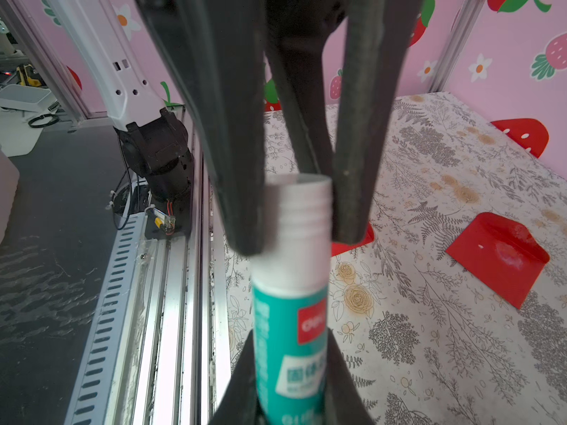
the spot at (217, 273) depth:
35.3 centimeters.
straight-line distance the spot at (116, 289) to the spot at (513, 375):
49.7 centimeters.
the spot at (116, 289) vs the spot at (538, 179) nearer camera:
The spot at (116, 289).
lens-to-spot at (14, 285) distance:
32.9 centimeters.
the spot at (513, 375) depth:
27.0 centimeters.
